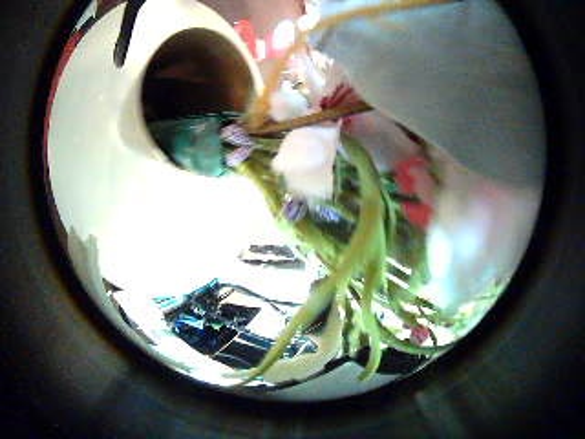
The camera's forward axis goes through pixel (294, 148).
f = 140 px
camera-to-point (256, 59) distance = 113 centimeters.
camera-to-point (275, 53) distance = 117 centimeters.
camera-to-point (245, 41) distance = 96 centimeters.
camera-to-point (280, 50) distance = 114 centimeters.
